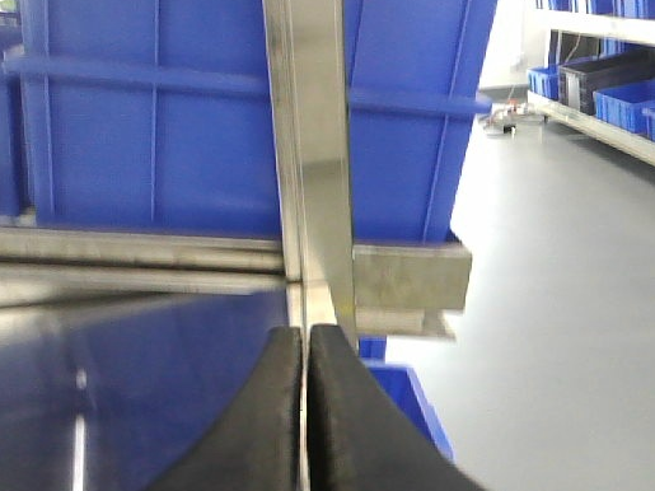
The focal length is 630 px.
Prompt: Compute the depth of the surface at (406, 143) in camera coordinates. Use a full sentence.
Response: The surface at (406, 143) has a depth from the camera of 64.5 cm.

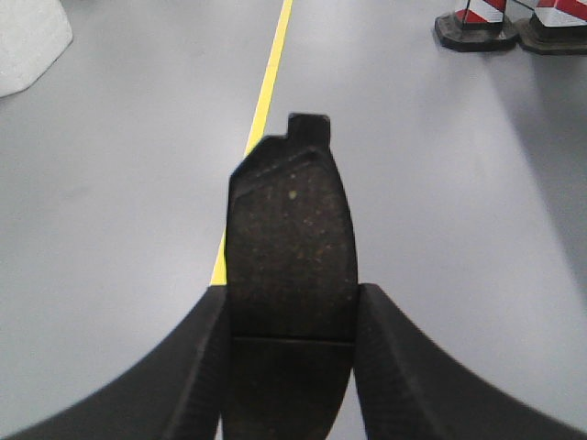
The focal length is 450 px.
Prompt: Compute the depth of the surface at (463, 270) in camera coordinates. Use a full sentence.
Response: The surface at (463, 270) has a depth from the camera of 129.5 cm.

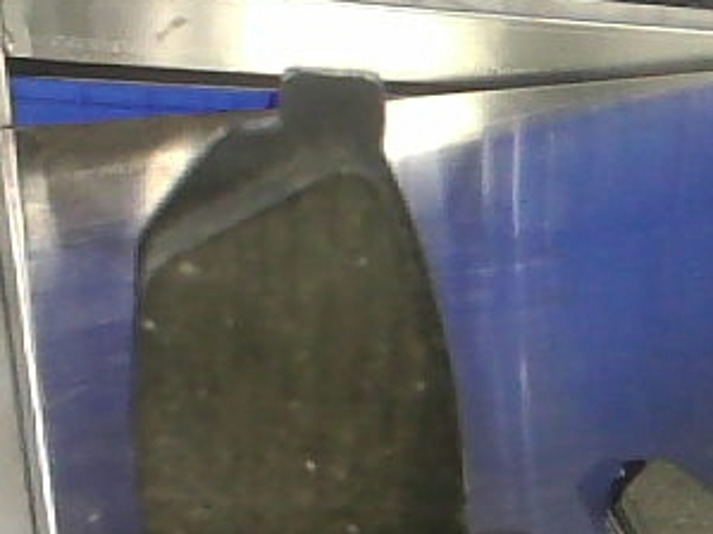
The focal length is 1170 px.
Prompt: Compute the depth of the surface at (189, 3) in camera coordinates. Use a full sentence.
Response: The surface at (189, 3) has a depth from the camera of 54.1 cm.

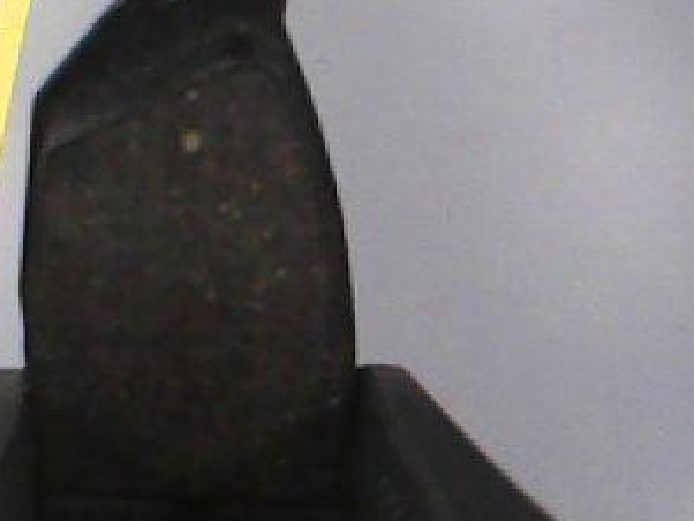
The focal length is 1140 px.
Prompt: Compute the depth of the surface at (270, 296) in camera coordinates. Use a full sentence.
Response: The surface at (270, 296) has a depth from the camera of 11.9 cm.

